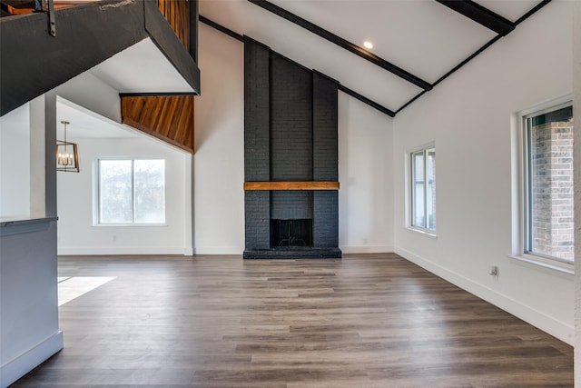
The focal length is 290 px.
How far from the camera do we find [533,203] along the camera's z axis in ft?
9.28

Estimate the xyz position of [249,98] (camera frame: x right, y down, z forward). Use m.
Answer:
(-0.82, -1.88, 5.80)

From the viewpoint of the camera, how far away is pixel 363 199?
6.09m

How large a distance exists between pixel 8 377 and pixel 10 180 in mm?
1349

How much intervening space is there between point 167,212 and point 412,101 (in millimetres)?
5149

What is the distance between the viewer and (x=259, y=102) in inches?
228

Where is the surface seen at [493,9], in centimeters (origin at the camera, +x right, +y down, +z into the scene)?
(193, -175, 279)

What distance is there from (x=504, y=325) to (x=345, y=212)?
11.8 feet

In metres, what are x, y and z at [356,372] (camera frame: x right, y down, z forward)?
(0.45, 1.22, 2.02)

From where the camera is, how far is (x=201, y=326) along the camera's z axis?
271cm

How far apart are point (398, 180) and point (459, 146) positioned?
2.12 m

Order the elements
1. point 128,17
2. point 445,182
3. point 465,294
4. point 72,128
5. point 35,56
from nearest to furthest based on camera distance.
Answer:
point 35,56 → point 128,17 → point 465,294 → point 445,182 → point 72,128

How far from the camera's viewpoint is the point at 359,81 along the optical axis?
5.41 meters

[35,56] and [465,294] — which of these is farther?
[465,294]

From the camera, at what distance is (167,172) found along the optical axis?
6.09 meters

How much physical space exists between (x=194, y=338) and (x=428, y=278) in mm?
3249

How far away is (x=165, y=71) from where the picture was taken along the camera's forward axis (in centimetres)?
270

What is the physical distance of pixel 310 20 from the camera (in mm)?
4414

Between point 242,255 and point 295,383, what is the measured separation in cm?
393

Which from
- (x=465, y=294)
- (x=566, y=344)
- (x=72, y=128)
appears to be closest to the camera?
(x=566, y=344)

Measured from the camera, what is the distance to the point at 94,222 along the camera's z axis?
6070 millimetres

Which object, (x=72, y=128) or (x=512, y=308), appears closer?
(x=512, y=308)
